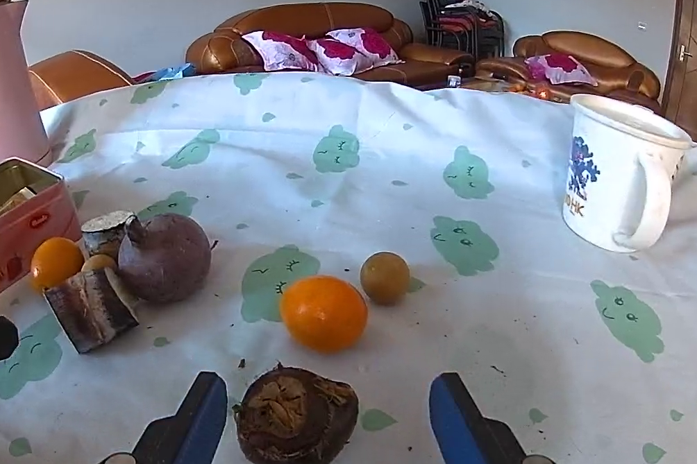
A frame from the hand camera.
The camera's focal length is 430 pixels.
Query: Any idea which is longer in real life, the white mug or the orange at (322, 311)?
Result: white mug
Query: hey, quick one: if someone slid the cloth at (307, 173) over to the orange at (322, 311), would it be getting closer to the camera or farther from it?
Result: closer
Query: Horizontal direction for moving the cloth at (307, 173) to the white mug? (left/right)
Result: right
Query: which way does the cloth at (307, 173) move in the image to get to the orange at (322, 311), up or down?
Result: down
Query: To bring the orange at (322, 311) to the white mug, is the motion to the right or to the left in the image?
Result: right
Query: Destination is the white mug. Moving the cloth at (307, 173) there: closer to the camera or farther from the camera?
Result: closer
Query: To get to the white mug in this view, which way must the brown fruit at (384, 276) slide, left or right?
Result: right
Query: If the brown fruit at (384, 276) stays put, does the cloth at (307, 173) need a nudge closer to the camera or farther from the camera to meet it?
Result: closer
